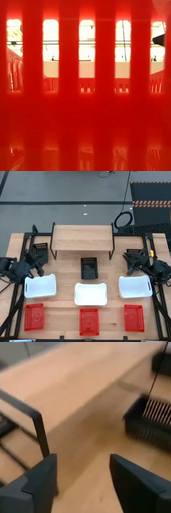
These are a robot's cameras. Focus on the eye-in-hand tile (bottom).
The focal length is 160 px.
<question>How far does the TCP still need to travel forward to reach the level of the shelf leg at x=40, y=432? Give it in inches.</question>
<answer>2.3 inches</answer>
<question>Identify whether the shelf leg at x=40, y=432 is left or right of the gripper in the image.</question>
<answer>left</answer>
